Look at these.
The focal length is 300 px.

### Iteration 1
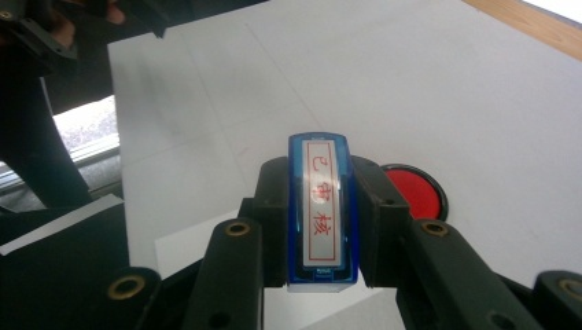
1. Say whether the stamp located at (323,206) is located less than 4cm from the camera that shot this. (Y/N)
N
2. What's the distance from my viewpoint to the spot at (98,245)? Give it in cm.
26.4cm
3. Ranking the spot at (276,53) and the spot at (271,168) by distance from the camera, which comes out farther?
the spot at (276,53)
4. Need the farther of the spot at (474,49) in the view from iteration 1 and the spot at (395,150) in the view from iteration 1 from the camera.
the spot at (474,49) in the view from iteration 1

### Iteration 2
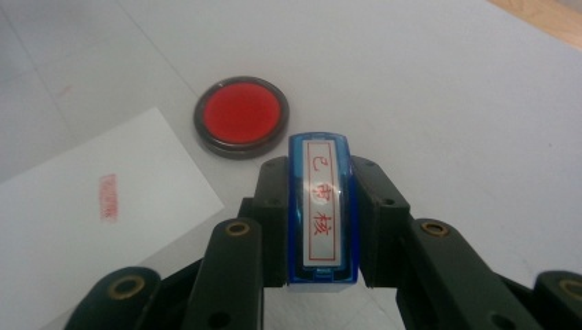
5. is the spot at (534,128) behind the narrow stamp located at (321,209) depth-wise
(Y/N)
Y
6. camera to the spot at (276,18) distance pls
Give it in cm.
28.8cm
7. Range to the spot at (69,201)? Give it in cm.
19.5cm
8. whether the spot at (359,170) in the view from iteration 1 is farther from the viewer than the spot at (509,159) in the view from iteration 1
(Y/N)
N
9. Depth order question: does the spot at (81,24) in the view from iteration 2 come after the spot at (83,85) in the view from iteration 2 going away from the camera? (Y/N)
Y
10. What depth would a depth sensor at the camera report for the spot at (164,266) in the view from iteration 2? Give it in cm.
17.6cm
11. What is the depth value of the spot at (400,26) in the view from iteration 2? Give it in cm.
28.4cm
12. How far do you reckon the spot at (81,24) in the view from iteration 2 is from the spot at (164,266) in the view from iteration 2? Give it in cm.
25.2cm
